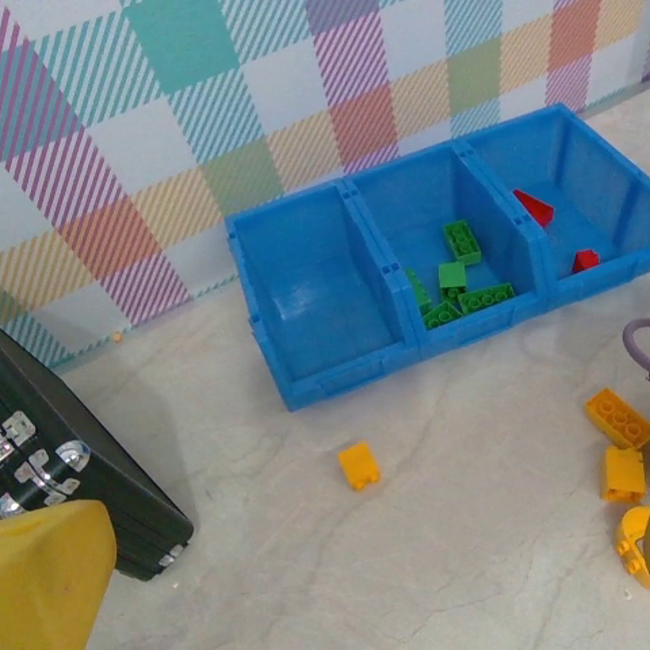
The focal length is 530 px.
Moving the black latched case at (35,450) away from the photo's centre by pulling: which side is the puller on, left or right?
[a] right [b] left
[b] left

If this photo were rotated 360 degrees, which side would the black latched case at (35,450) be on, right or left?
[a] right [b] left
[b] left

